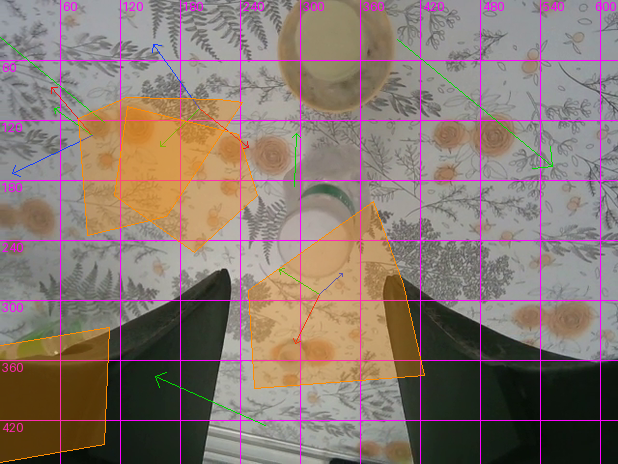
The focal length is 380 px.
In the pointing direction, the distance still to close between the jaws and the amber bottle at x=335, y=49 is 8.5 cm.
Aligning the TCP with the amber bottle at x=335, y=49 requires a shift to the right.
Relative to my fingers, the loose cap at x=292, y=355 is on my left.
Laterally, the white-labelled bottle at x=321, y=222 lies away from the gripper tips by 0.7 cm right.
